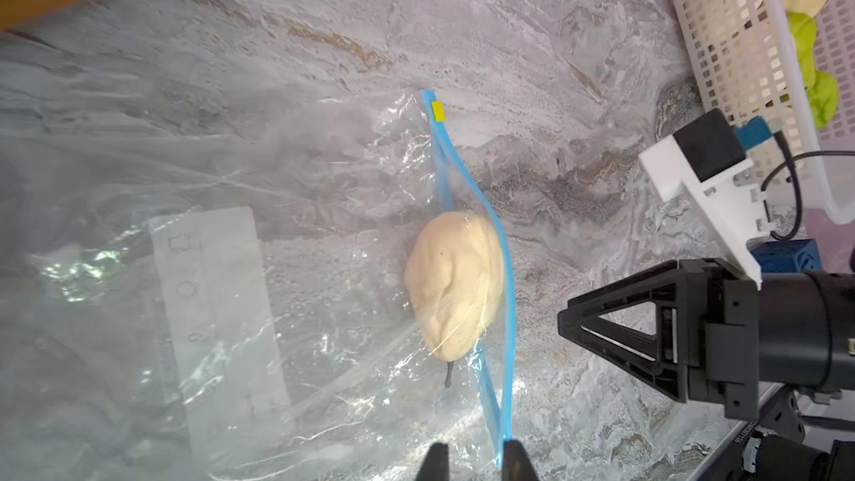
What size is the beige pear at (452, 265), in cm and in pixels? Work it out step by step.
Actual size ≈ 8.2 cm
Edge pixels: (439, 216), (475, 343)
Size in the image = √((475 − 439)² + (343 − 216)²) = 132 px
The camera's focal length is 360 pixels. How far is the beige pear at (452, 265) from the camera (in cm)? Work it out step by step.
Distance from the camera = focal length × actual size ÷ size in the image = 360 × 8.2 ÷ 132 = 22.4 cm
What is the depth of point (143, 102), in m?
0.212
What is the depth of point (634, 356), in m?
0.216
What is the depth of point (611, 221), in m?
0.363
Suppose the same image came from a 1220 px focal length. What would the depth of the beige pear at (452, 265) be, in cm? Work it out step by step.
Distance from the camera = focal length × actual size ÷ size in the image = 1220 × 8.2 ÷ 132 = 75.8 cm
